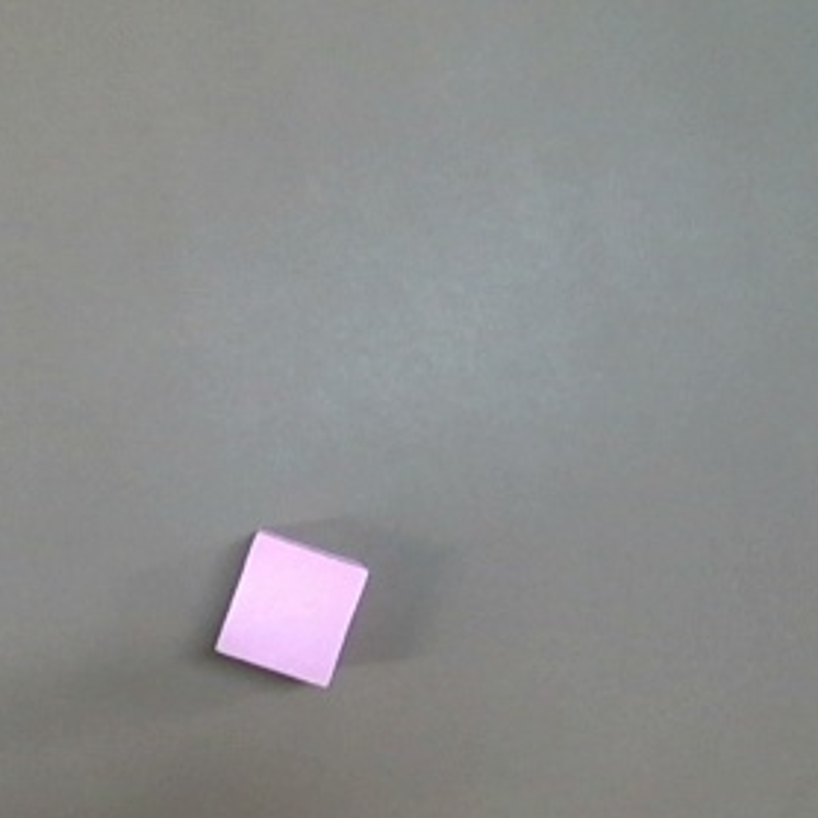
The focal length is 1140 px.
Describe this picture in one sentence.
A single pink cube sits on a plain grey surface, seen from above.
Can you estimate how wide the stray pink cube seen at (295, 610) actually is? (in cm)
5.9 centimetres.
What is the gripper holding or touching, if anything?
Nothing that can be seen.
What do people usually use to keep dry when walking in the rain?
An umbrella or a raincoat.
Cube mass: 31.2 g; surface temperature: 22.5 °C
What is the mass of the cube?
The cube's mass is 31.2 g.
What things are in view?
A pink cube and a grey surface.
